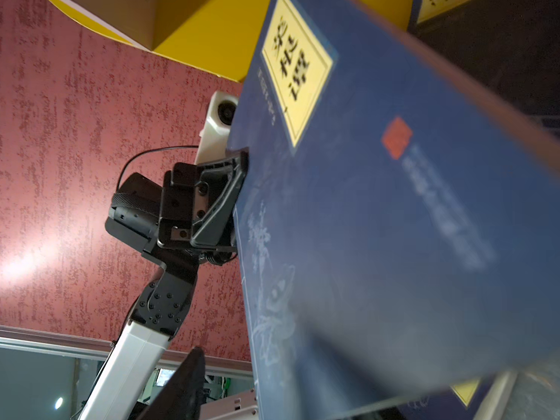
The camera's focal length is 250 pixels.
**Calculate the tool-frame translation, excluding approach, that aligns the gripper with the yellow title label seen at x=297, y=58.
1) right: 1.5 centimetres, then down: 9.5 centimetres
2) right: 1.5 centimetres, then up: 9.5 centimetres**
2

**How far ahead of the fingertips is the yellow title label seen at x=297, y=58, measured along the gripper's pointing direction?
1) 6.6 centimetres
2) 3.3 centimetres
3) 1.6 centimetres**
1

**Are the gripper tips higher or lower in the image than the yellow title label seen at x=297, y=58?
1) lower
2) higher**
1

